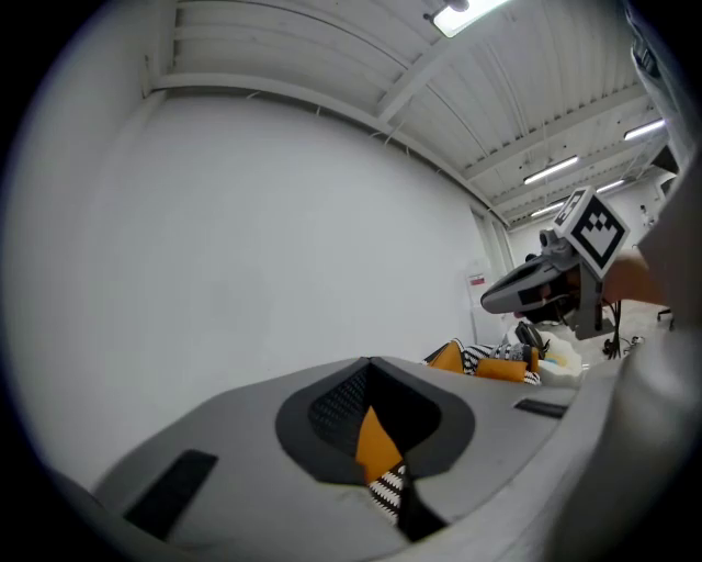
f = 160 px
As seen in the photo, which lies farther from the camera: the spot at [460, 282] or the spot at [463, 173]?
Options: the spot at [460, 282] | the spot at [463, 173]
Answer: the spot at [463, 173]
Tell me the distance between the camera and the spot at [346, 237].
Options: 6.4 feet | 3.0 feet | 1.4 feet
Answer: 3.0 feet
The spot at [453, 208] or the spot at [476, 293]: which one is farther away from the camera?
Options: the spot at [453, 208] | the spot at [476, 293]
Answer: the spot at [453, 208]
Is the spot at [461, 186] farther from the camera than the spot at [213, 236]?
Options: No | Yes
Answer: Yes
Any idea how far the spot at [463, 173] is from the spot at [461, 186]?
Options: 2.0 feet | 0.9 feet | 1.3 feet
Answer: 0.9 feet
